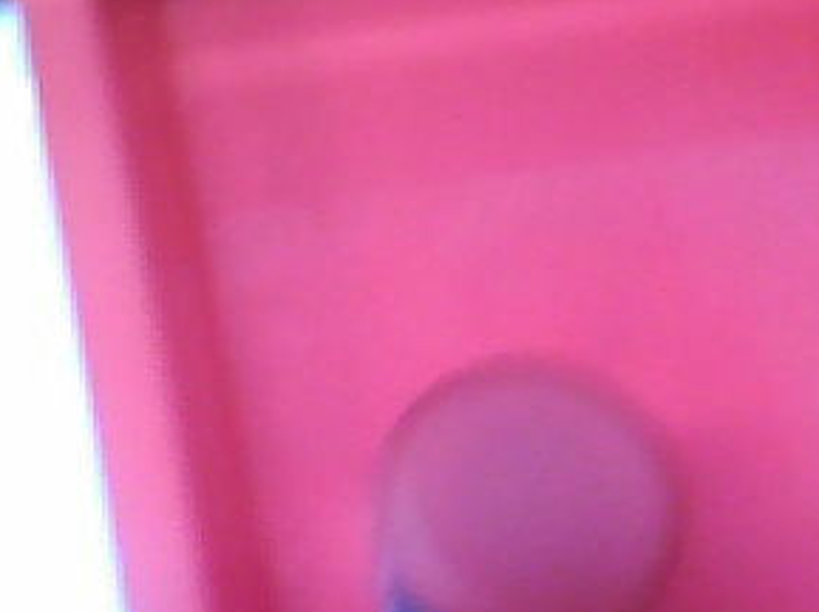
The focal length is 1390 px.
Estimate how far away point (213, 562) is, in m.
0.21
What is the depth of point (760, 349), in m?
0.26
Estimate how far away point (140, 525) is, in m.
0.21
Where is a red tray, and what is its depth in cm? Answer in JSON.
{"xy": [126, 315], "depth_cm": 22.1}
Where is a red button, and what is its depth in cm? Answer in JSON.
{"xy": [528, 517], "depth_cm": 16.9}
